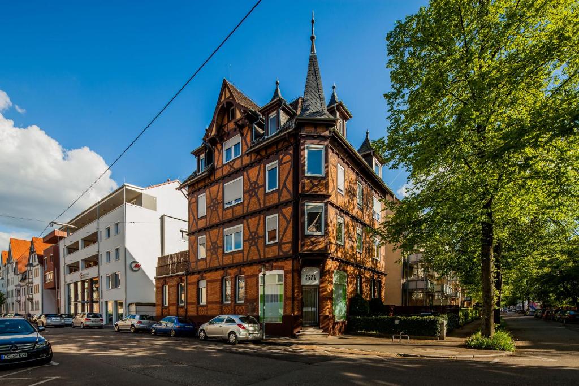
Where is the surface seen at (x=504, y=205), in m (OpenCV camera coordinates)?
(8.02, 0.46, 14.26)

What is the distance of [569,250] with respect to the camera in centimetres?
2597

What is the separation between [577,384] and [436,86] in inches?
411

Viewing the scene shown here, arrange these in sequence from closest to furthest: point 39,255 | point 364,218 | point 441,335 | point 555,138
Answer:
point 555,138 → point 441,335 → point 364,218 → point 39,255

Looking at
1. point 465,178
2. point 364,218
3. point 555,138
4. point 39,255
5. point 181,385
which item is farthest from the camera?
point 39,255

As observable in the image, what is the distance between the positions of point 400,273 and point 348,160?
16.5 m

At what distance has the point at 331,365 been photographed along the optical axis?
11141 mm

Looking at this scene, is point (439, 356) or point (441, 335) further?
point (441, 335)

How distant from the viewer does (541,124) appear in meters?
10.7

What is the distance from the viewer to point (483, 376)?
9586mm

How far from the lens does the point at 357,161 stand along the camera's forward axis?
995 inches

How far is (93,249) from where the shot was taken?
146ft

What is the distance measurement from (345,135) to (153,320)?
1851 cm

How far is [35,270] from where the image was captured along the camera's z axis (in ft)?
215

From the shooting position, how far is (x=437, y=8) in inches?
589

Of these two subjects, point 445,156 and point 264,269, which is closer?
point 445,156

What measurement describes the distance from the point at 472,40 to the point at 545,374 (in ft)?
37.3

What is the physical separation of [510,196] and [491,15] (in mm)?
6667

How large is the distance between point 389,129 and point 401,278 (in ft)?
73.2

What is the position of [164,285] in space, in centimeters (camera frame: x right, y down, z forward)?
(-1039, 768, 3186)

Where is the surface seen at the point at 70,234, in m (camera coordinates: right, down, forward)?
(-29.56, 5.66, 51.72)

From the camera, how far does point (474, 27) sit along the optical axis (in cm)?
1440
